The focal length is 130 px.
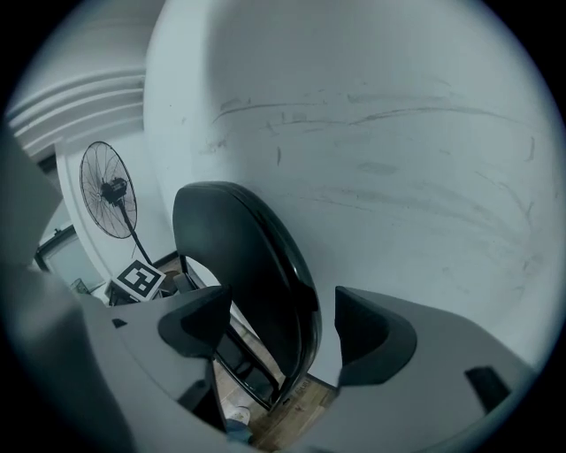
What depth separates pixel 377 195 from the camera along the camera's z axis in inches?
2.78

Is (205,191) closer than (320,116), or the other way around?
(320,116)

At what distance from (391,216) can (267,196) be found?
10.3cm

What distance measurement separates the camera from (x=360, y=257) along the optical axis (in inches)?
3.65

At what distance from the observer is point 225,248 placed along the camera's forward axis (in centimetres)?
12.4

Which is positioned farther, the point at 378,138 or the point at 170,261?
the point at 170,261

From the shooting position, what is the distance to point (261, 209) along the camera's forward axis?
11.4 centimetres

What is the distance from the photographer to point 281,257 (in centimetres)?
10.2

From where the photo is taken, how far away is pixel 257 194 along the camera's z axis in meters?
0.14

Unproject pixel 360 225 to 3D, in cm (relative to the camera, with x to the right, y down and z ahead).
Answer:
(5.4, 0.1, 8.4)

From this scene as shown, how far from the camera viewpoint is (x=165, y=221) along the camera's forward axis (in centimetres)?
129.0

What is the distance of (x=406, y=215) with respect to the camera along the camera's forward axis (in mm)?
63

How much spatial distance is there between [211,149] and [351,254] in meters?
0.20

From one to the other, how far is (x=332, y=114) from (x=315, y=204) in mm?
63

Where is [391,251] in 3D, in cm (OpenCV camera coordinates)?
(7.5, 1.9, 7.6)

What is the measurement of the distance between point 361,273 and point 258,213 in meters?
0.10

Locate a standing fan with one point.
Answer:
(108, 191)
